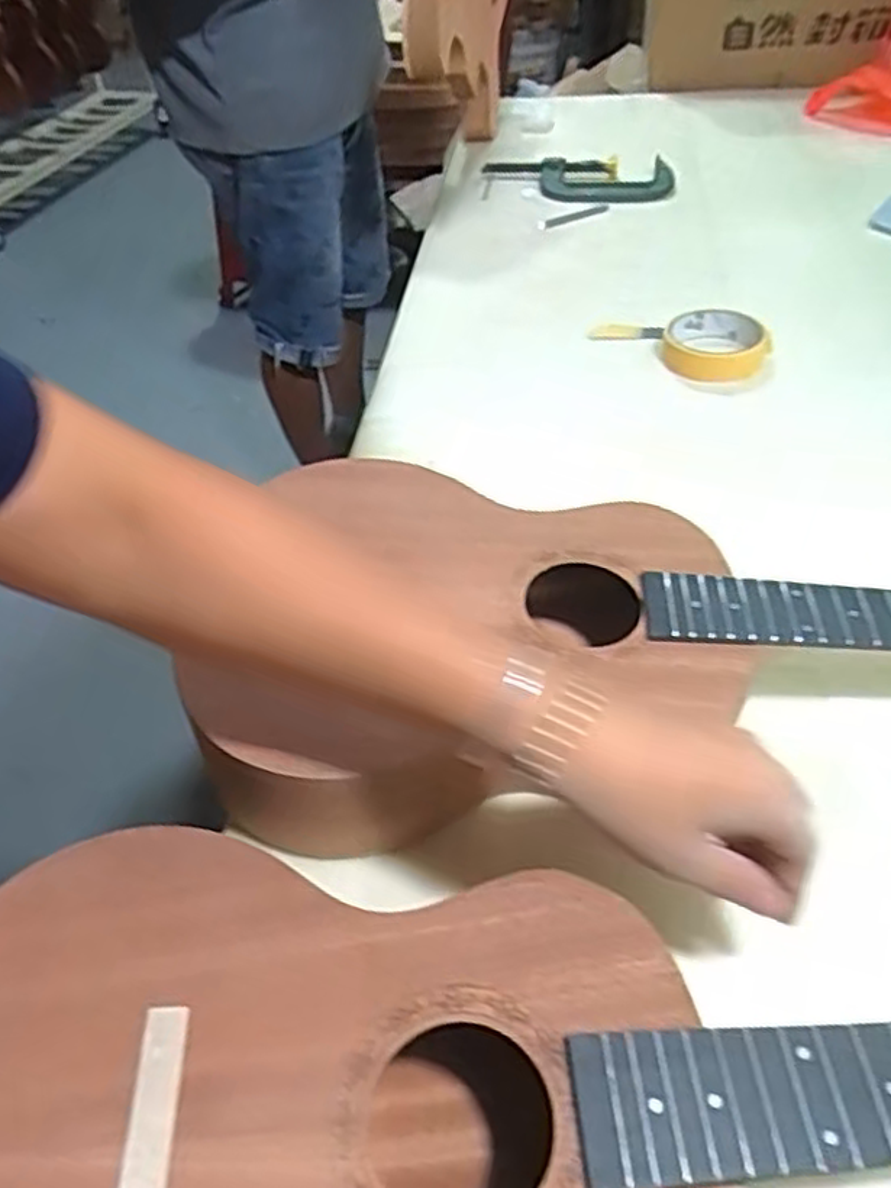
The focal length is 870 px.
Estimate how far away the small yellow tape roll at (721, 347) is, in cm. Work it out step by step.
Edge pixels: (658, 347), (771, 347)
Actual span ≈ 9.8 cm
Span in the image = 771 - 658 = 113 px
Distance from the camera = focal length × actual span / span in the image = 870 × 9.8 / 113 = 75.5 cm
